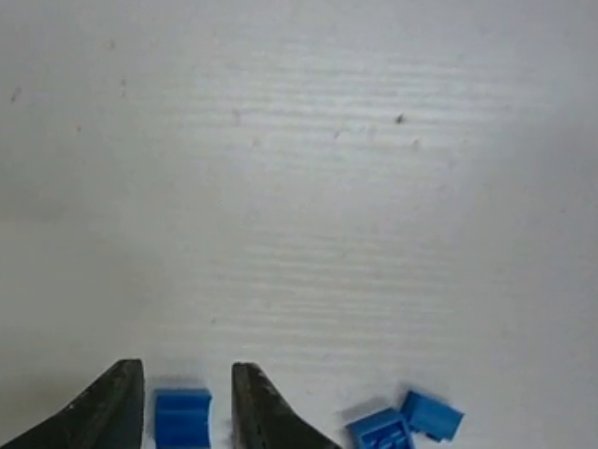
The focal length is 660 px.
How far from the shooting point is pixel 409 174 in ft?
0.673

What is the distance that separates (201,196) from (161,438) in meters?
0.070

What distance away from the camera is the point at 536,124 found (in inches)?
8.52

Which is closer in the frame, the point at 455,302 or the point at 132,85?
the point at 132,85

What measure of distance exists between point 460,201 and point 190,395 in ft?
0.329

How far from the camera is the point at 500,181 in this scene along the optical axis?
0.698 feet

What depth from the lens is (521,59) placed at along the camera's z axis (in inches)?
8.49

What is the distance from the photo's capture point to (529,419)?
0.214 metres

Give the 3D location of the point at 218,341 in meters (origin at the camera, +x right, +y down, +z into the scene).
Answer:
(-0.023, 0.034, 0.189)

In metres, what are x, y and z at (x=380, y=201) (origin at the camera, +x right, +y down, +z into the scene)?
(0.024, -0.006, 0.203)

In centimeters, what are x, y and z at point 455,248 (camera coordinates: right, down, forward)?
(4.7, 0.8, 20.8)

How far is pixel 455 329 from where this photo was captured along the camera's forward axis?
0.208 meters

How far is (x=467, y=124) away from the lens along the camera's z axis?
0.210 m

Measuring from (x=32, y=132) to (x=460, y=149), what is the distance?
125 mm

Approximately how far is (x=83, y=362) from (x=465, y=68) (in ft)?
0.467

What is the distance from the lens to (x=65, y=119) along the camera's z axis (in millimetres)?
180

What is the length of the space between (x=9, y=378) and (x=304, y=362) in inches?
3.35

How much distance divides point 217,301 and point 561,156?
0.383 ft

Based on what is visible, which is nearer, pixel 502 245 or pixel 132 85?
pixel 132 85

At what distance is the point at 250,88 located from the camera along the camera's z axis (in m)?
0.193

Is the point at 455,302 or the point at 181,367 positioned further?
the point at 455,302
